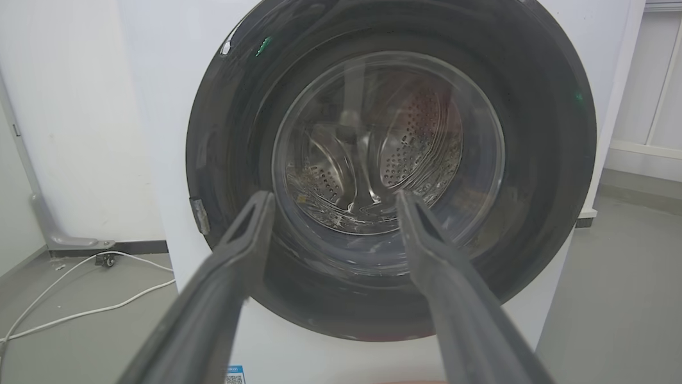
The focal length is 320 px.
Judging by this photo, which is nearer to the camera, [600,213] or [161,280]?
[161,280]

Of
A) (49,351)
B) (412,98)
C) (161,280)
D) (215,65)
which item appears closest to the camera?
(215,65)

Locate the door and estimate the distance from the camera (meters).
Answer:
(548, 125), 0.360 meters

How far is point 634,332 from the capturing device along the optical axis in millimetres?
754

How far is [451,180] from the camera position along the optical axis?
18.68 inches

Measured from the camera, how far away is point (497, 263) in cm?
43.6

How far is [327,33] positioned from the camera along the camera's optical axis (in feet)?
1.065

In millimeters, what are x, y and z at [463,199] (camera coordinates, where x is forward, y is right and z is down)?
(468, 181, 11)

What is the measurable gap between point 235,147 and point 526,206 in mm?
373

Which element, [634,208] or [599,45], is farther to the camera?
[634,208]

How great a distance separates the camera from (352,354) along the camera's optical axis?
552 mm

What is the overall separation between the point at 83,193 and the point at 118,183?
126 mm

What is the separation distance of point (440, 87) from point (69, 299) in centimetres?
115.4

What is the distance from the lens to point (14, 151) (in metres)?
0.902

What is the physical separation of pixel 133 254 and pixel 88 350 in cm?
41.5

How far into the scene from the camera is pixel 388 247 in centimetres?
50.1

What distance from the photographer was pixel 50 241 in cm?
102.6

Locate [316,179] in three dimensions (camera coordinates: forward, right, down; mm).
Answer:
(466, -35, -20)
